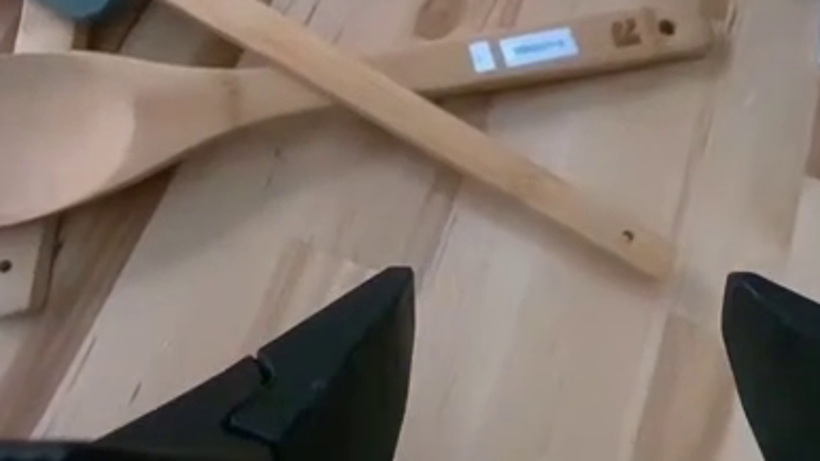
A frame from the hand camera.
**Question:** right or left: gripper position relative to the wooden spoon seen at (71, 128) in the photo?
**Answer:** right

**Question:** Direction in the image for moving the wooden spoon seen at (71, 128) to the wooden handle seen at (302, 56)? Answer up or down.
**Answer:** up

**Question:** is the wooden handle seen at (302, 56) left or right of the wooden spoon seen at (71, 128) in this picture?
**Answer:** right

